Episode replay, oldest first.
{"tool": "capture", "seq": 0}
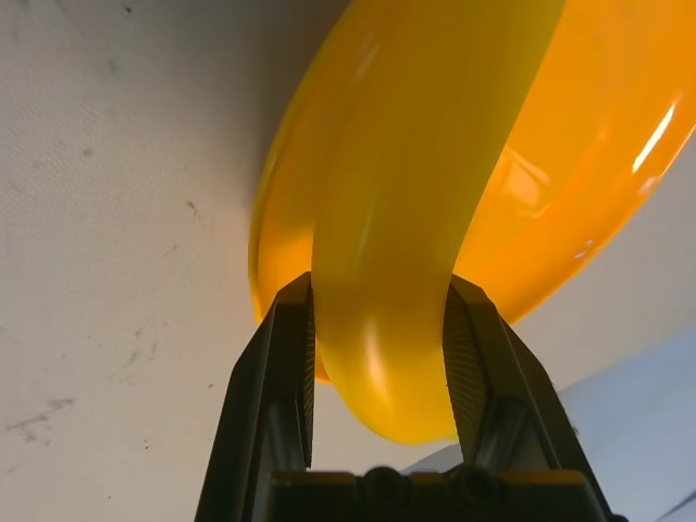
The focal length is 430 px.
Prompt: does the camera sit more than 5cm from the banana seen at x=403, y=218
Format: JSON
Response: {"result": true}

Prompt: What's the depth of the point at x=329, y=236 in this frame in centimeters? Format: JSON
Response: {"result_cm": 10.9}

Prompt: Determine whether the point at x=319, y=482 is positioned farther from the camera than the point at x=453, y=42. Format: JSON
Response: {"result": false}

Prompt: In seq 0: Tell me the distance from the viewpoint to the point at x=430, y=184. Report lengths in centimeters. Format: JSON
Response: {"result_cm": 9.9}

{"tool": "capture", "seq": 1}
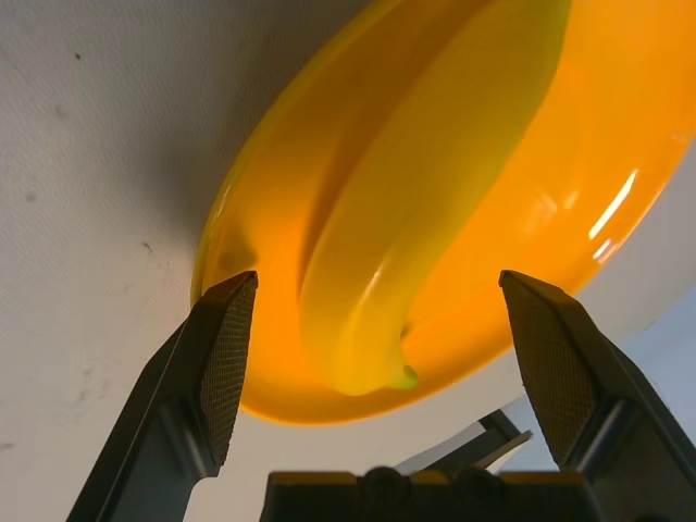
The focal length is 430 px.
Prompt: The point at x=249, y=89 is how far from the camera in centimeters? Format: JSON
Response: {"result_cm": 10.4}

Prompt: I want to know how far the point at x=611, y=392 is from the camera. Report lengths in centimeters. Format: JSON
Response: {"result_cm": 7.7}

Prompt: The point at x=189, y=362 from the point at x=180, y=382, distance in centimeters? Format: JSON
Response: {"result_cm": 0.5}

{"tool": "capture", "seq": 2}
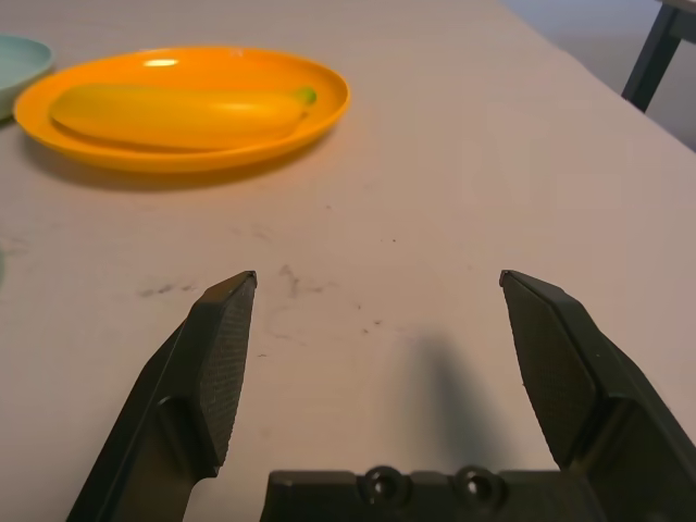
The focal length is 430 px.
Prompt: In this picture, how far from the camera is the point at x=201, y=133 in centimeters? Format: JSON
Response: {"result_cm": 23.7}

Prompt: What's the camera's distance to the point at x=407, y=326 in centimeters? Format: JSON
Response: {"result_cm": 16.5}

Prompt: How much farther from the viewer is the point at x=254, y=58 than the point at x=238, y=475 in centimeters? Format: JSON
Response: {"result_cm": 22.2}

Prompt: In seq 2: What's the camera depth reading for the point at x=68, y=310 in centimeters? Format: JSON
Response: {"result_cm": 15.8}

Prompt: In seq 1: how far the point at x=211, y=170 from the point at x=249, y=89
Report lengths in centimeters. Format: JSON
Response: {"result_cm": 2.3}

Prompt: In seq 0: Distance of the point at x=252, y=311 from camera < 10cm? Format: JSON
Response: {"result": false}

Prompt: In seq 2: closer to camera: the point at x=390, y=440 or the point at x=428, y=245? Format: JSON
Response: {"result": "point at x=390, y=440"}

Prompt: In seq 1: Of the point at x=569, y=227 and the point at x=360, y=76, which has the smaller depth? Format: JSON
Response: {"result": "point at x=360, y=76"}

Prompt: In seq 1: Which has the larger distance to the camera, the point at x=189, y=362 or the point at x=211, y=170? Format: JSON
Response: {"result": "point at x=211, y=170"}

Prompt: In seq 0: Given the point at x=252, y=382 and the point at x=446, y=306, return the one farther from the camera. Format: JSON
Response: {"result": "point at x=446, y=306"}

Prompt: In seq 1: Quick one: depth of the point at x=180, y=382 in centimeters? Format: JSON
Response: {"result_cm": 8.1}

